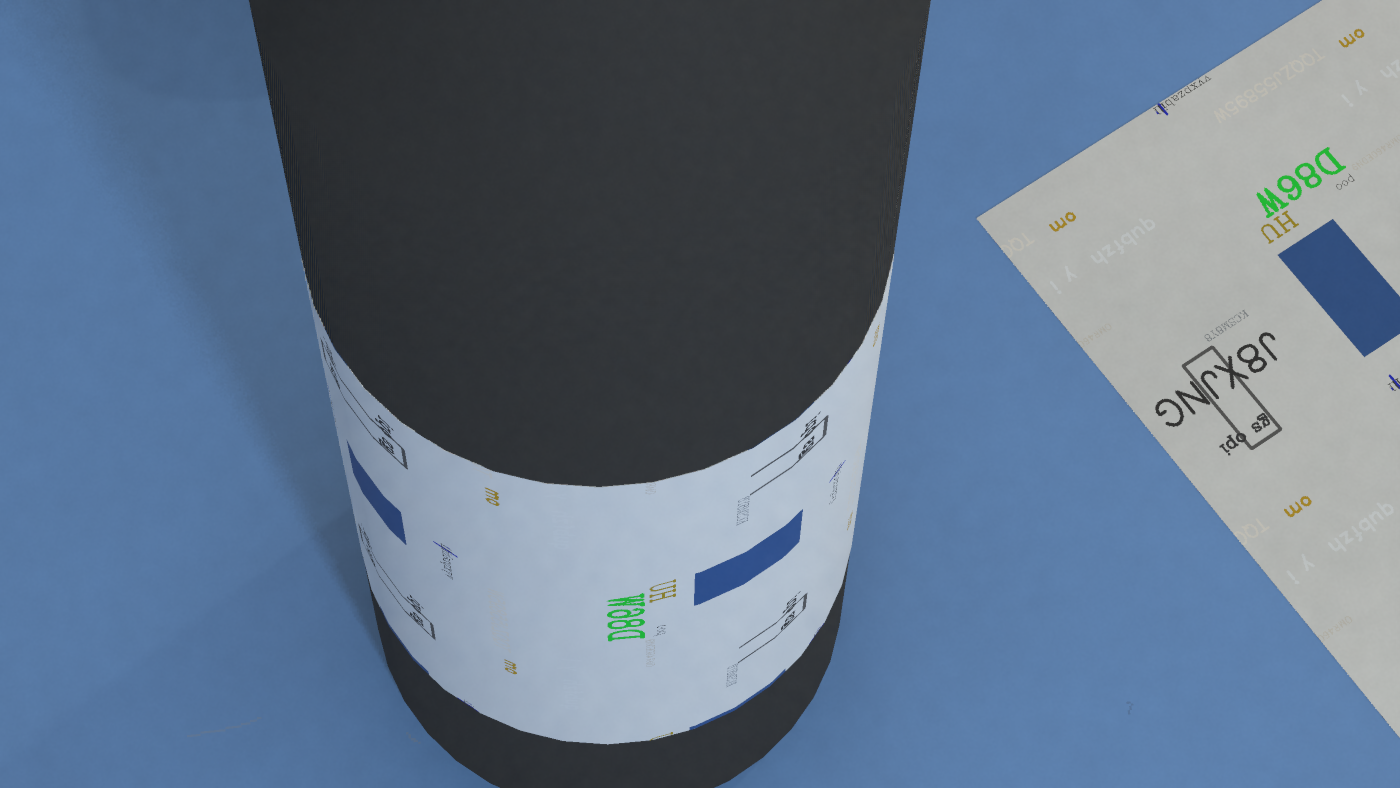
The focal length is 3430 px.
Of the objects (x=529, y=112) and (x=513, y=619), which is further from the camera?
(x=513, y=619)

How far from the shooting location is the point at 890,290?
0.674m

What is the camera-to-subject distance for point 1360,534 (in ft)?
2.145

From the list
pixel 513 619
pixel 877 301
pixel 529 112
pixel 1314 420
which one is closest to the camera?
pixel 529 112

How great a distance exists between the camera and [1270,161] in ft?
2.253

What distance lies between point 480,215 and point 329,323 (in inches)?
3.06

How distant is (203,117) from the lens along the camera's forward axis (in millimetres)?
688

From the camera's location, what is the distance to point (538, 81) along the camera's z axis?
40.4 cm

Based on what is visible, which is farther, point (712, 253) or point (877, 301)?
point (877, 301)

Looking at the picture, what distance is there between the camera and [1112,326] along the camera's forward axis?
671mm

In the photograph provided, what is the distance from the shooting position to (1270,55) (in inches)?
27.43

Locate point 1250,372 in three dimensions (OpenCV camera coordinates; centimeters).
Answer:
(10.7, -0.4, 66.7)

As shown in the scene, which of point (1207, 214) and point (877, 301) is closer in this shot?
point (877, 301)

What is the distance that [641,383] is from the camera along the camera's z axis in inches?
17.99

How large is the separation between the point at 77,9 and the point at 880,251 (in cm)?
27.4

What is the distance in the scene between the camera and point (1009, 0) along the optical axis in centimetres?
70.1

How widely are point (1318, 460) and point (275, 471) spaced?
0.657 ft

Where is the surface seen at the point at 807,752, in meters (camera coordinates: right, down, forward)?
(0.020, 0.066, 0.635)

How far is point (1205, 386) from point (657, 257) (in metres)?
0.264

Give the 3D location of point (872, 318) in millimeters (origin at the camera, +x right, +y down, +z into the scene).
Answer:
(25, -11, 498)

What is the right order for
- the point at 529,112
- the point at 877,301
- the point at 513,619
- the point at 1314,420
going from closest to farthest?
the point at 529,112, the point at 877,301, the point at 513,619, the point at 1314,420

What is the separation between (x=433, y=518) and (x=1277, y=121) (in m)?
0.243

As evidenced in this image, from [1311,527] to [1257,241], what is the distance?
6.1 centimetres
